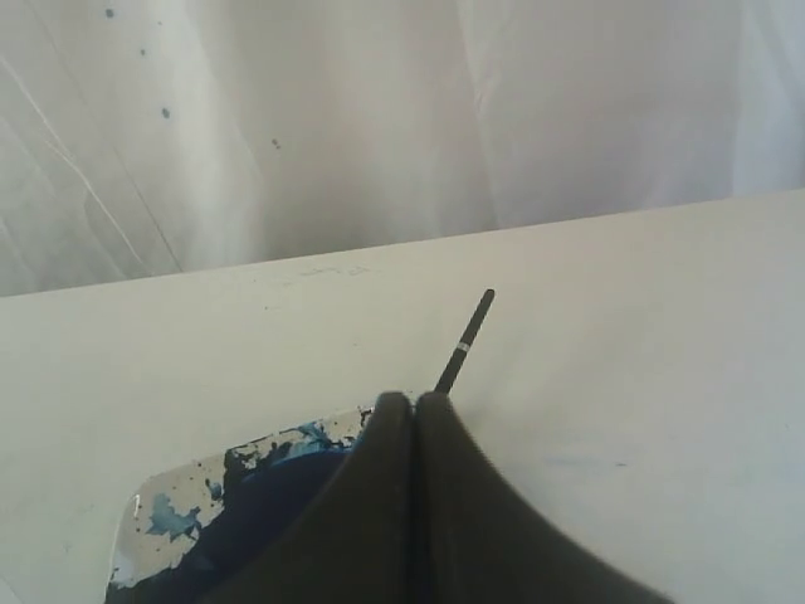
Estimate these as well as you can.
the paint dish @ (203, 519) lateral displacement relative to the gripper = 5 inches to the left.
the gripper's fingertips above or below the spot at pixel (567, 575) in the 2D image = Above.
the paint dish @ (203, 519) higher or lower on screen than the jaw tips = Lower.
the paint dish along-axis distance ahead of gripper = 10 inches.
